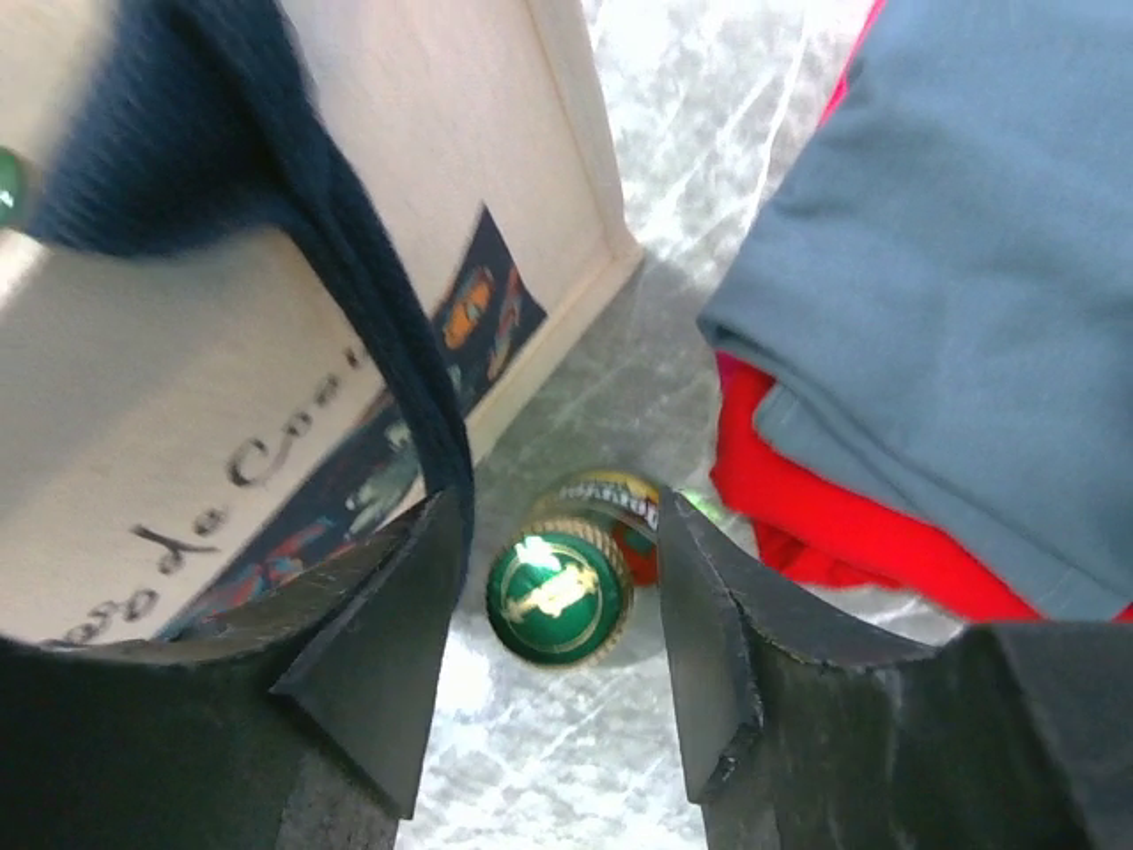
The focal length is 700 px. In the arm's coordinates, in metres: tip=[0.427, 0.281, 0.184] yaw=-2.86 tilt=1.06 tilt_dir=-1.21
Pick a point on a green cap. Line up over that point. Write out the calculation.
Green cap: pixel (560, 588)
Spot straight below the gripper: (555, 507)
Gap right in the image ≈ 0.005 m
Gap up in the image ≈ -0.016 m
Image right, in the arm's axes = (cos(yaw), sin(yaw)) = (cos(-2.86), sin(-2.86)) = (-0.961, -0.278)
Image up, in the arm's axes = (-sin(yaw), cos(yaw)) = (0.278, -0.961)
Move = gap right × image right + gap up × image up = 0.005 × (-0.961, -0.278) + (-0.016) × (0.278, -0.961) = (-0.009, 0.014) m
Target = tip + move = (0.427, 0.281) + (-0.009, 0.014) = (0.418, 0.295) m
Length of the move = √((-0.009)² + 0.014²) = 0.017 m
Lined up before the move (within 0.02 m)? 0.017 < 0.02, so yes
